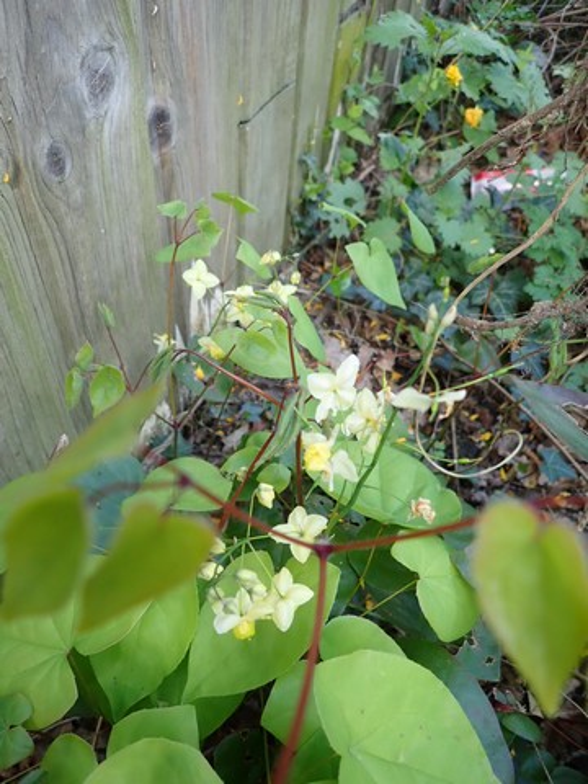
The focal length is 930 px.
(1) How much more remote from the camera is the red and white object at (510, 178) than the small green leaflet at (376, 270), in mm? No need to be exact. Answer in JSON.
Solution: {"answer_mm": 383}
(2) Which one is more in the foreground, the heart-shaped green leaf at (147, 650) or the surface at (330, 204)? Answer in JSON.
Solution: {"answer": "heart-shaped green leaf at (147, 650)"}
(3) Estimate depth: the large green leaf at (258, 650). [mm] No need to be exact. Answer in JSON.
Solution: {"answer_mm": 462}
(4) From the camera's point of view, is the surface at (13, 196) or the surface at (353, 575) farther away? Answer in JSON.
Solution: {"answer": "surface at (353, 575)"}
